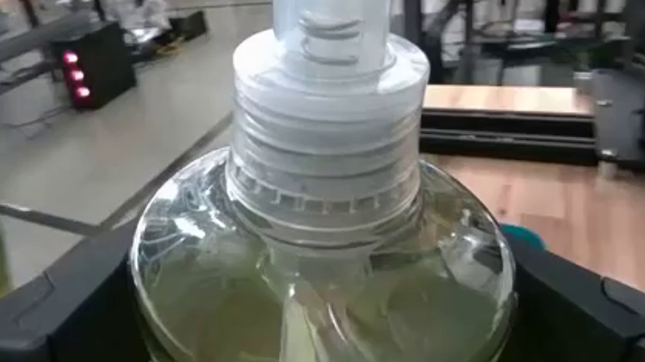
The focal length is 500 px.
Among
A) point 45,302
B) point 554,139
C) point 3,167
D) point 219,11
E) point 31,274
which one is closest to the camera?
point 45,302

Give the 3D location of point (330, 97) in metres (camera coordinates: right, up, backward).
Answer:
(0.001, 0.011, -0.064)

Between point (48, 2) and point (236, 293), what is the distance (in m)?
4.25

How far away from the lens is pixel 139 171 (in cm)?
249.8

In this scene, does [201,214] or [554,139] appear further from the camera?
[554,139]

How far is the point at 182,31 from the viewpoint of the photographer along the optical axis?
4294 millimetres

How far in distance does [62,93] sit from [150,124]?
1.16 m

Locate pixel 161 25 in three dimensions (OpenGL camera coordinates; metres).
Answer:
(-1.409, 1.358, -4.161)

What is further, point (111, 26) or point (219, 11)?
point (219, 11)

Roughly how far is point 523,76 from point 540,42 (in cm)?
20.2

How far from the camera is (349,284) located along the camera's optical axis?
71 millimetres

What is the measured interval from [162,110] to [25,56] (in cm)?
129.4

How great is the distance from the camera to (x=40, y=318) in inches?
2.28

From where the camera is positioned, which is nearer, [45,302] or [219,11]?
[45,302]

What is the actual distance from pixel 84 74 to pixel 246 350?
357.9cm

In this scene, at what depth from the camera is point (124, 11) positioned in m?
4.09

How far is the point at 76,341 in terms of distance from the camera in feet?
0.20

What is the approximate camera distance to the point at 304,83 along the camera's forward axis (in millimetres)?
65

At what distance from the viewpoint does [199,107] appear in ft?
10.24

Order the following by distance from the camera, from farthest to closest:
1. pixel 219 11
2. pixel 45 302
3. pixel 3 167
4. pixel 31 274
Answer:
pixel 219 11
pixel 3 167
pixel 31 274
pixel 45 302

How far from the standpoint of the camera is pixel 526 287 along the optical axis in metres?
0.08

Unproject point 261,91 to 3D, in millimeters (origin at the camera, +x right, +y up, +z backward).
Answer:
(-8, 12, -65)
